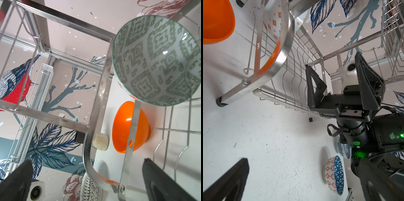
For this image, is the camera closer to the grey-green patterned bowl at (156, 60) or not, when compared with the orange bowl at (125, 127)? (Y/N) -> Y
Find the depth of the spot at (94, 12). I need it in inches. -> around 14.7 in
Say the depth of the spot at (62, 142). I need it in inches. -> around 23.6 in
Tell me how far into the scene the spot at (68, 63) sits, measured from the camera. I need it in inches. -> around 25.8 in
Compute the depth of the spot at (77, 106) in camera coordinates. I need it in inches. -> around 25.4 in
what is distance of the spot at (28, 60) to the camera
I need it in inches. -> around 23.3 in
